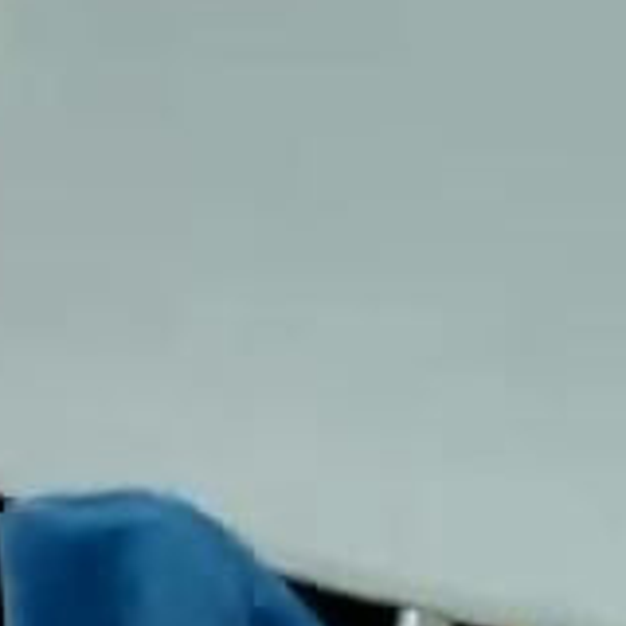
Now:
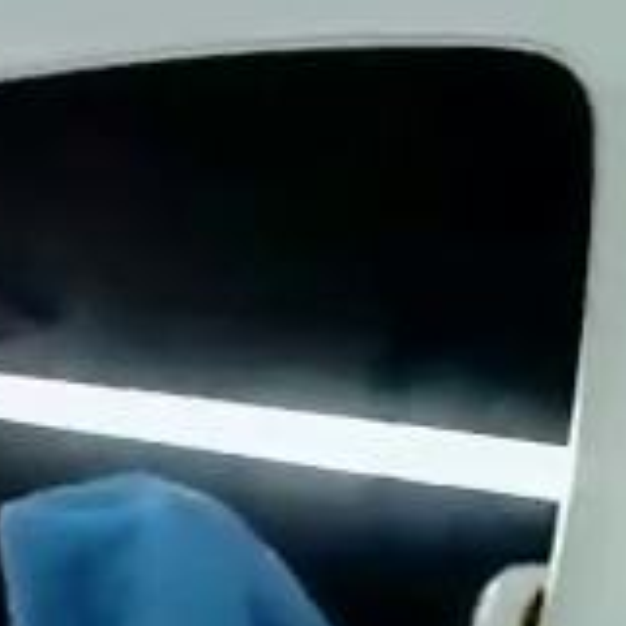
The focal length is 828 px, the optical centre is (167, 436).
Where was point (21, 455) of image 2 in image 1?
out of view
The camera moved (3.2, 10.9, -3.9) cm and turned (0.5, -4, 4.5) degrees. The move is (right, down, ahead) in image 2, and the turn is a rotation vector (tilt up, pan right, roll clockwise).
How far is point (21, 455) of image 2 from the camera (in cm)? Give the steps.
Match in image 1: out of view, so can't triangulate
Depth by eye: about 16.7 cm
